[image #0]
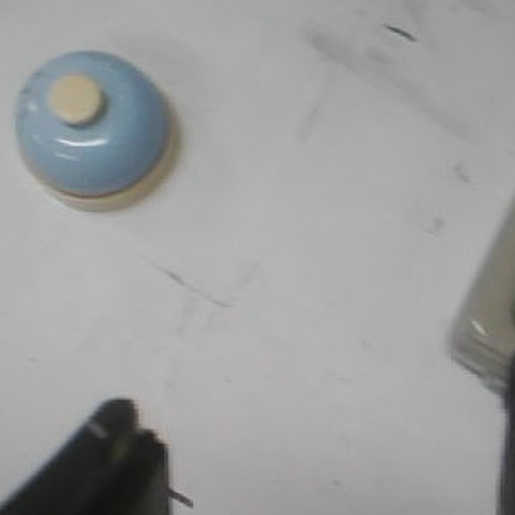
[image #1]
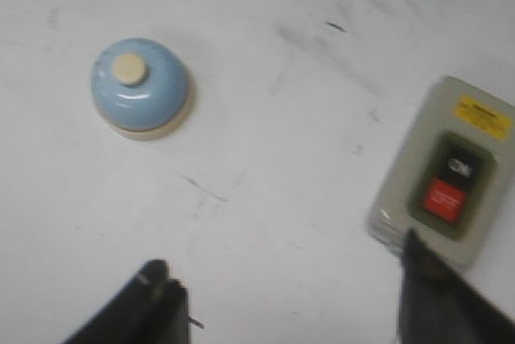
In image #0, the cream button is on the left.
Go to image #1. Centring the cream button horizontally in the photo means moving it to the right.
